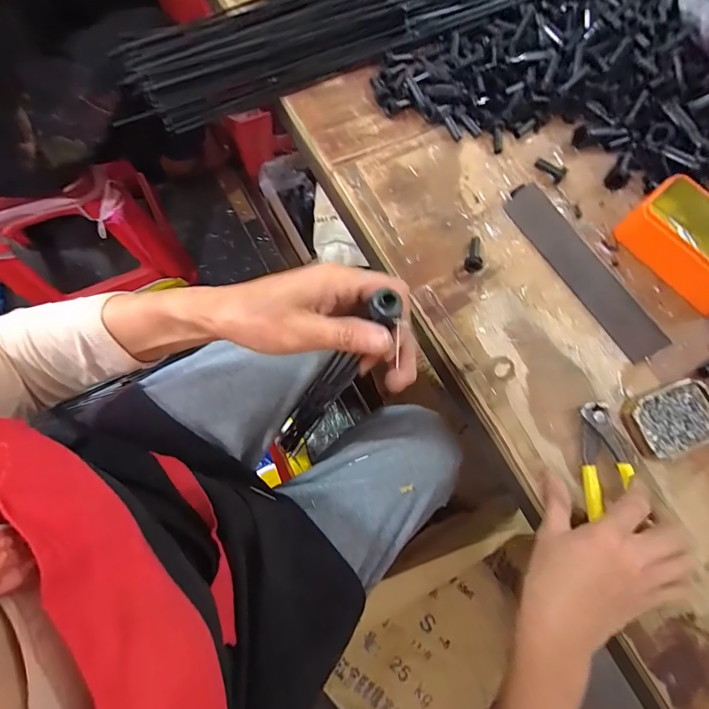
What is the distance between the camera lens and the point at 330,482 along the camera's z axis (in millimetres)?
491

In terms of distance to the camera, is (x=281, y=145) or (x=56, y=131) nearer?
(x=56, y=131)

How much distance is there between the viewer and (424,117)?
46.0cm

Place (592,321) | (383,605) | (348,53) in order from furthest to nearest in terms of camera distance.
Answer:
(383,605) > (348,53) > (592,321)

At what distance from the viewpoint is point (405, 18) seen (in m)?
0.468

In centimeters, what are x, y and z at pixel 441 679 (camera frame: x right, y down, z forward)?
(17.3, 64.6, 78.2)

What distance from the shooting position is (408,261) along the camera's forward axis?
0.414 meters

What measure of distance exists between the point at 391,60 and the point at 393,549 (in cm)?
58.9

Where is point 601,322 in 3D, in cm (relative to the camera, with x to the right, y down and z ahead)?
(26.4, -3.4, 41.9)

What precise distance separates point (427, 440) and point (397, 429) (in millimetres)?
43

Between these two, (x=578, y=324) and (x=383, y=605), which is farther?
(x=383, y=605)

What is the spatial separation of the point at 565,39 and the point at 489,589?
918 mm

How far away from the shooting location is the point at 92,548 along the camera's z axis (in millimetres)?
221

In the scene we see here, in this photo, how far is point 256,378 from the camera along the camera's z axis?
45.9 centimetres

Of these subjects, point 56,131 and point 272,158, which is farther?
point 272,158

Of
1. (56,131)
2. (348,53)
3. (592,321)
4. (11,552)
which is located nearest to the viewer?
(11,552)

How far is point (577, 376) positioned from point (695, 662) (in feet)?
0.833

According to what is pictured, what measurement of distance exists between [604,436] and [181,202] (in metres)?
1.267

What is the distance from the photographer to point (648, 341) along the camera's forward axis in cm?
40.2

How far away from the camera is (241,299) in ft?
0.827

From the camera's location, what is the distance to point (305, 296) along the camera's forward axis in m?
0.241

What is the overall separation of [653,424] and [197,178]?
122.9 cm

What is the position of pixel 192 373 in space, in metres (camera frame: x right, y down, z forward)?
(-0.191, 0.022, 0.464)
